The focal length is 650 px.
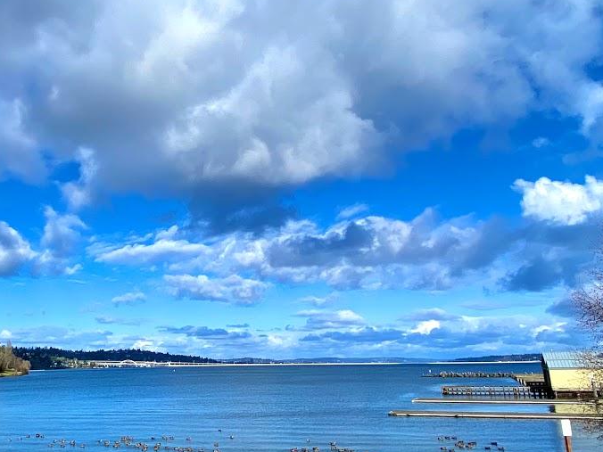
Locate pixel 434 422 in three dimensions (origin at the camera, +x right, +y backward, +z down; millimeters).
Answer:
(11589, -64293, 18335)

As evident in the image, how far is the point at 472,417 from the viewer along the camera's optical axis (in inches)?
2682

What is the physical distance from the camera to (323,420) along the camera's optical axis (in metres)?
62.5

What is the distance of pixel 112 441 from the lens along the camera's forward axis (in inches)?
1696

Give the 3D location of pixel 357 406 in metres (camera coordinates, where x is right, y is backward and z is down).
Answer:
(5.66, -80.35, 21.58)

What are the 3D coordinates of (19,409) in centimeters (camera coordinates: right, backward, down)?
(-3493, -7546, 2254)

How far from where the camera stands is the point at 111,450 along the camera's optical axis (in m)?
38.5

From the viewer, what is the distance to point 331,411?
73.3m

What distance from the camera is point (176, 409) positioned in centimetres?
7777

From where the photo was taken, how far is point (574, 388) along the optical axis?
8236 cm

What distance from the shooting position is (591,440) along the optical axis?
147 feet

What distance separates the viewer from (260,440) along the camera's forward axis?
4509cm
